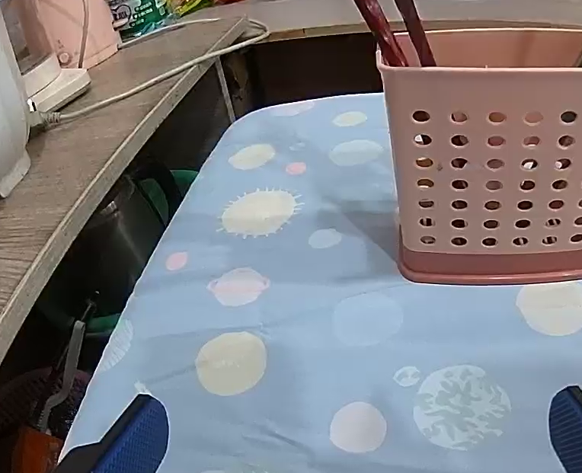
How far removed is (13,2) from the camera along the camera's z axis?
20.38 inches

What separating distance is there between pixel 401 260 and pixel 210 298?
0.441 feet

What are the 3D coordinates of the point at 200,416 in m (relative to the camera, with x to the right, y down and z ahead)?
(-0.055, 0.103, 0.255)

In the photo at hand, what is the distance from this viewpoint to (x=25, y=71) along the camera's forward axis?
1.651ft

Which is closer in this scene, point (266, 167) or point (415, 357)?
point (415, 357)

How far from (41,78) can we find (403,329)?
534 millimetres

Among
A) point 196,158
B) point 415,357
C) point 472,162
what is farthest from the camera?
point 196,158

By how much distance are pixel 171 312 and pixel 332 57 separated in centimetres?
60.4

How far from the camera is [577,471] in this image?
8.2cm

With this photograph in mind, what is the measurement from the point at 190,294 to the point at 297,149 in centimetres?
19.0

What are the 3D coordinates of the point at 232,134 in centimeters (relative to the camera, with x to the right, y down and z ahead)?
(-6.6, -11.3, 51.0)

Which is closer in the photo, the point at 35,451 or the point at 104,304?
the point at 35,451

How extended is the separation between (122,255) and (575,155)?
0.536m

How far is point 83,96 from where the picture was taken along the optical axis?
53.8cm

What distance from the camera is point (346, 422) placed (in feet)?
0.766

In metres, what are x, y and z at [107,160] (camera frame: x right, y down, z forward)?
(-0.159, -0.065, 0.379)

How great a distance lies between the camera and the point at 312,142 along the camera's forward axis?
456 mm

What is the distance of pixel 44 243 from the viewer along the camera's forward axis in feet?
1.010

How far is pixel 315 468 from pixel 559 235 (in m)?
0.194

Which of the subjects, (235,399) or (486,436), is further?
(235,399)

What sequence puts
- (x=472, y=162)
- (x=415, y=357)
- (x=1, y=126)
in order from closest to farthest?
(x=472, y=162)
(x=415, y=357)
(x=1, y=126)

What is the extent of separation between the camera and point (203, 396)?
265 millimetres

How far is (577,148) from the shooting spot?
0.679 feet
